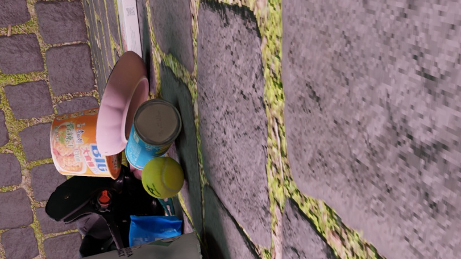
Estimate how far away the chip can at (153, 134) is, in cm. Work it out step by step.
Opposite edges: (173, 105), (130, 165)
Actual size parallel to the image plane ≈ 11.8 cm
Size in pixels = √((173 - 130)² + (165 - 105)²) = 74 px
Focal length ≈ 520 px
Depth = focal length × actual size / size in pixels = 520 × 11.8 / 74 = 82.9 cm
